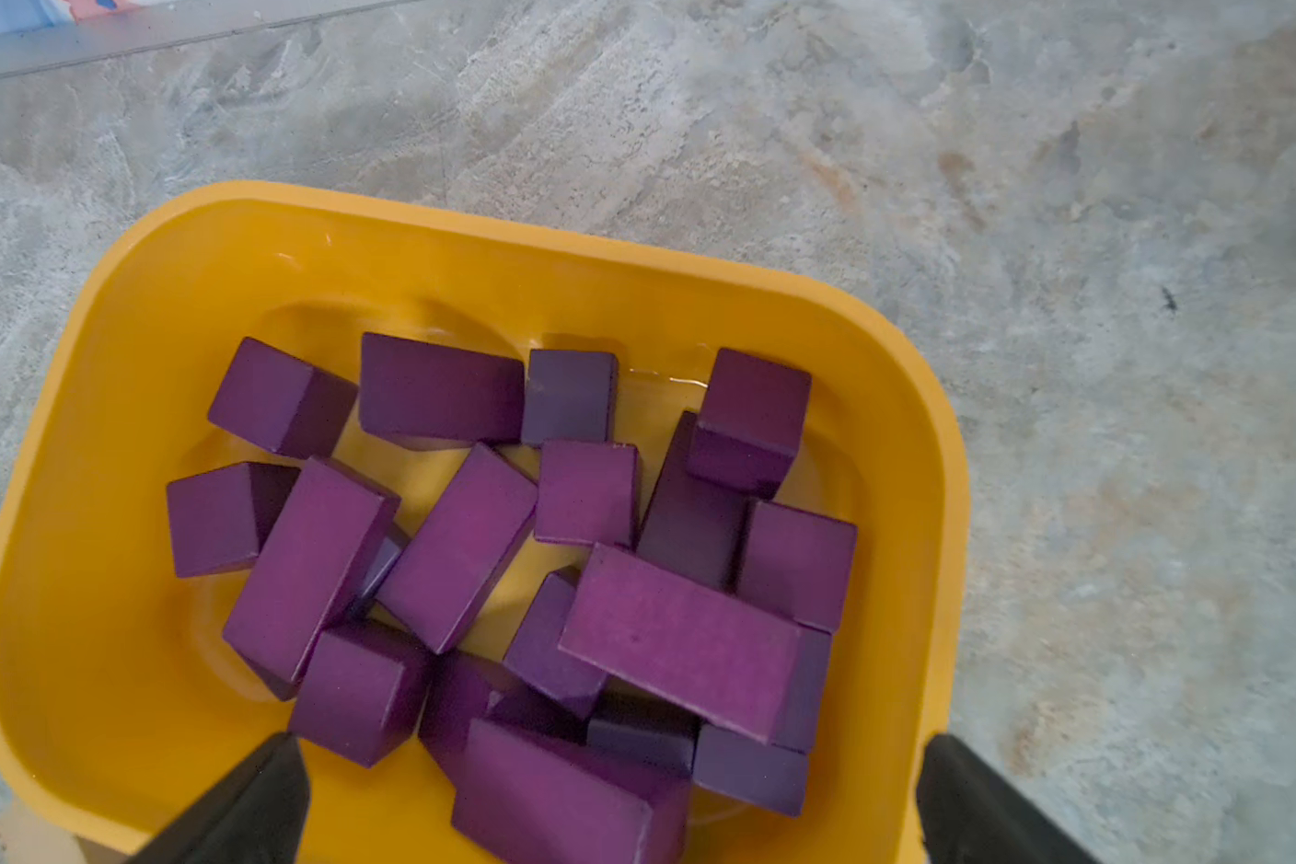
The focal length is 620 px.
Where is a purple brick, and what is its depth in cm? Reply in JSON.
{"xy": [570, 812], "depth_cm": 14.2}
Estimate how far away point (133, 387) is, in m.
0.163
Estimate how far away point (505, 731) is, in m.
0.153
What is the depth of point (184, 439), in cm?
17.9
